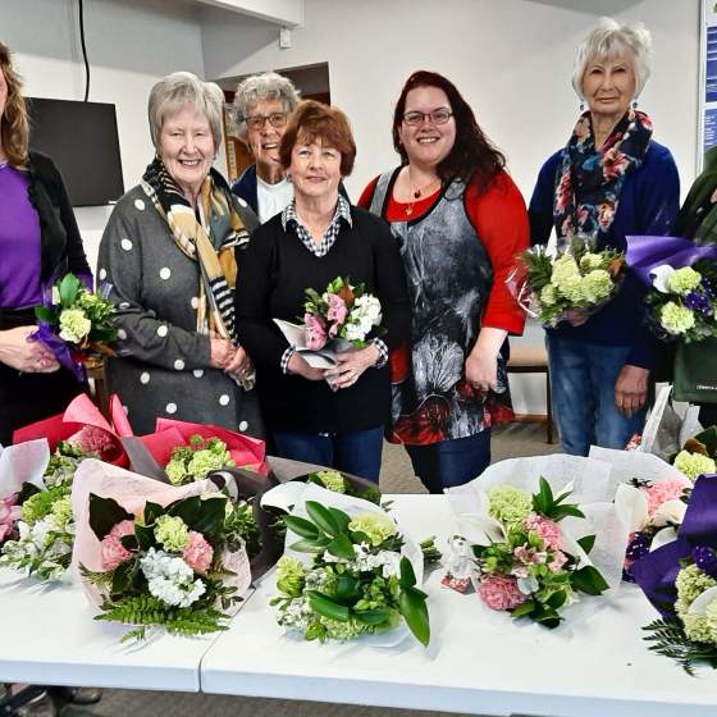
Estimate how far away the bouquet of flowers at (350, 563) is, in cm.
123.8
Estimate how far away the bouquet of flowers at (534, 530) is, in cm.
127.7
